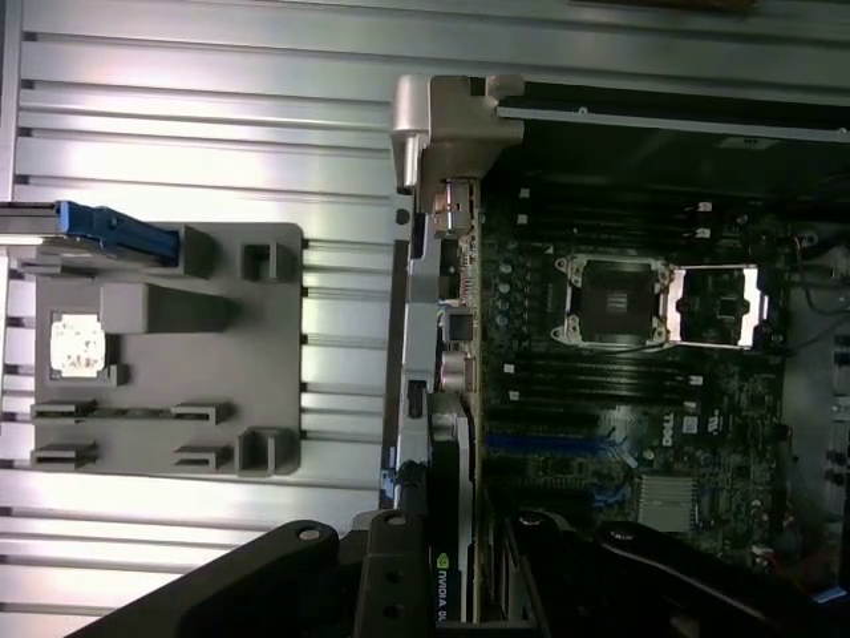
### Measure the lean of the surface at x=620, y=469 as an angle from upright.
89°

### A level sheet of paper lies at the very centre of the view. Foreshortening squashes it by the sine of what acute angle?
89°

